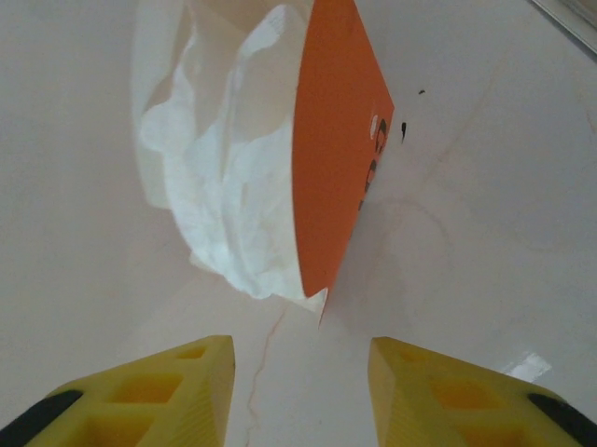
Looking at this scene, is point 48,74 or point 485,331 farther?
point 48,74

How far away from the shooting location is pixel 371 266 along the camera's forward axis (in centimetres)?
20.8

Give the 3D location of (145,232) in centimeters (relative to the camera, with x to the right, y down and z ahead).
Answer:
(-9.6, 0.6, 23.1)

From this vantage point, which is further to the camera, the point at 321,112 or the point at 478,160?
the point at 478,160

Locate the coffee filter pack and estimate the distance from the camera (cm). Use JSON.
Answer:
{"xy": [331, 140], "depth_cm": 11.1}

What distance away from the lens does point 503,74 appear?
19.7 cm

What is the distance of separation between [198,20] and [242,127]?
3.6 cm

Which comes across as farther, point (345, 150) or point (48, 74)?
point (48, 74)

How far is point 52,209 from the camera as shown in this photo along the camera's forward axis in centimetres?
24.2

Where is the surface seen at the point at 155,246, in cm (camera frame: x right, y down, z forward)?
(-8.9, 1.4, 23.0)

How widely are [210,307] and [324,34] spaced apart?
178 mm

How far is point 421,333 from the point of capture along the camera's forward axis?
0.204 meters

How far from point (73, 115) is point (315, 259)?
208 millimetres

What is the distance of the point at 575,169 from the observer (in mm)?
191

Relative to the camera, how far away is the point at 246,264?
149 mm

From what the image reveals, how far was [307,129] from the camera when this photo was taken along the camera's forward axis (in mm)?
93

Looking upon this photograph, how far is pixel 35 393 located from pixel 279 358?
6.74 inches

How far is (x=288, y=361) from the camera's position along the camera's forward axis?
216 millimetres
